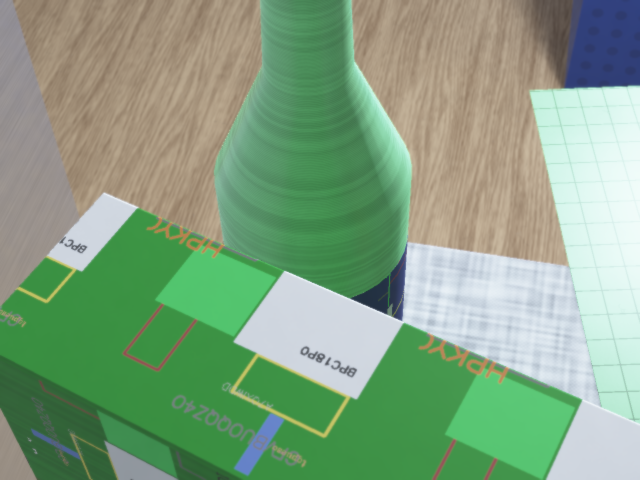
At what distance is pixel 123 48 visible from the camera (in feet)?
6.72

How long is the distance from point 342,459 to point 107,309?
6.6 centimetres

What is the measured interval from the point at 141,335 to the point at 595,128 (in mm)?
498

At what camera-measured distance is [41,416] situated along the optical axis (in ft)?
0.81

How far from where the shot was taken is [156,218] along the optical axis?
25.6 centimetres

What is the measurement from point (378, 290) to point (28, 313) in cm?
19.8

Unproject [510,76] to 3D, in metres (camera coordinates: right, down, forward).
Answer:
(0.358, -0.307, 1.971)

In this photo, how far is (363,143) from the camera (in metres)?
0.37

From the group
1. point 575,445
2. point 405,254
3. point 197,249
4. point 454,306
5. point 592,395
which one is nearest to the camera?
point 575,445

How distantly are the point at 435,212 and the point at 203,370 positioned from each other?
1552 mm

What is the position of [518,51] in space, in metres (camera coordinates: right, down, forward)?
(0.382, -0.362, 2.016)

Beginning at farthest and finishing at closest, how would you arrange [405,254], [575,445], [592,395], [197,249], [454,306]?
[454,306]
[592,395]
[405,254]
[197,249]
[575,445]

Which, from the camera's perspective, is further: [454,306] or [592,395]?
[454,306]

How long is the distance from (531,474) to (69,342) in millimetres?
104

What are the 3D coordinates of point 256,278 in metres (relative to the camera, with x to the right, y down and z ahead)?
(-0.015, 0.009, 0.244)

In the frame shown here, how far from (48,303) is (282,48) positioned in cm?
13.5

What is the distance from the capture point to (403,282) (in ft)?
1.45

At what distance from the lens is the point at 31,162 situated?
1.985 ft

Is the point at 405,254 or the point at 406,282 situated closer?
the point at 405,254

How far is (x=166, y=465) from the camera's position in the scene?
0.23 meters

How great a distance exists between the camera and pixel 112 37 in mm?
2071

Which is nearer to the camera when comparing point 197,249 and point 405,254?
point 197,249

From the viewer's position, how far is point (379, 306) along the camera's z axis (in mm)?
425
